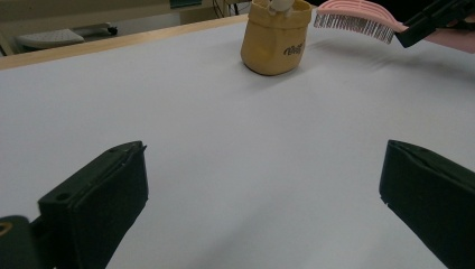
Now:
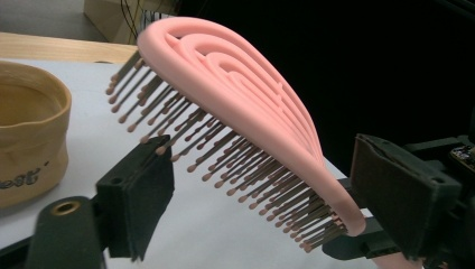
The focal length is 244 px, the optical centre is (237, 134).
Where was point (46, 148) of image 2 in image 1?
[305, 29]
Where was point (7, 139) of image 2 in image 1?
[299, 19]
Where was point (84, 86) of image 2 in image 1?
hidden
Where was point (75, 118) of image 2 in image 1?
hidden
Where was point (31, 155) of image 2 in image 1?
[302, 32]
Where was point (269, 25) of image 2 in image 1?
out of view
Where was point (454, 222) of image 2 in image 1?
on the gripper
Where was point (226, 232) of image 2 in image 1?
[404, 79]
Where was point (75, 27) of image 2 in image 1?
hidden
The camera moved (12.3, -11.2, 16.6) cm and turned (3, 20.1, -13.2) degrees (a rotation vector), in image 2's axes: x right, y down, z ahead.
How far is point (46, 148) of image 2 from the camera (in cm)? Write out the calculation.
In image 1: (305, 29)
Lens distortion: small
With the camera's turn undone = (305, 29) rotated by (-3, -20.1, 13.2) degrees = (237, 56)
Shift in x = 237 - 46 = 191 px
Pixels from centre = 237 - 237 = 0 px
Depth = (focal length × move right - pixels from centre × move ahead) / shift = (244 × 12.3 - 0 × 16.6) / 191 = (3001.2 - 0) / 191 = 3001.2 / 191 = 15.7 cm
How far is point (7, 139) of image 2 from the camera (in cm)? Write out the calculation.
In image 1: (299, 19)
Lens distortion: small
With the camera's turn undone = (299, 19) rotated by (-3, -20.1, 13.2) degrees = (234, 45)
Shift in x = 234 - 7 = 227 px
Pixels from centre = 234 - 237 = -3 px
Depth = (focal length × move right - pixels from centre × move ahead) / shift = (244 × 12.3 - (-3) × 16.6) / 227 = (3001.2 - (-49.8)) / 227 = 3051 / 227 = 13.4 cm
